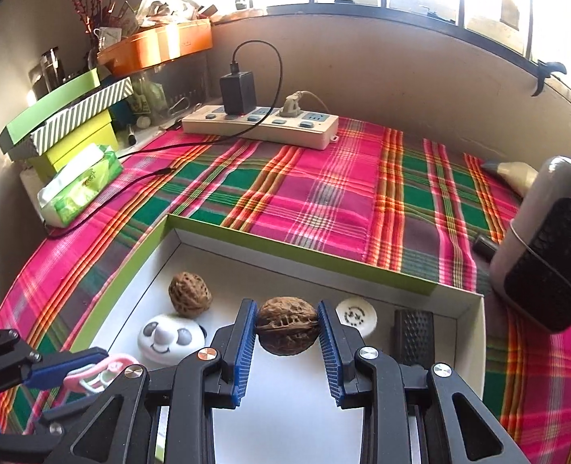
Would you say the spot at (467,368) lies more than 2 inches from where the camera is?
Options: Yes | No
Yes

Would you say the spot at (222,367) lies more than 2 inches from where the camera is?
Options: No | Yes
Yes

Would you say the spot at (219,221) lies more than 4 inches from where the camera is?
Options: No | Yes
Yes

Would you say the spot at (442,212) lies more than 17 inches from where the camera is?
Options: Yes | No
No

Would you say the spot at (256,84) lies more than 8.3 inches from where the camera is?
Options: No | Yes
Yes

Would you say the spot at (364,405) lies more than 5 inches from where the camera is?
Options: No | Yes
No

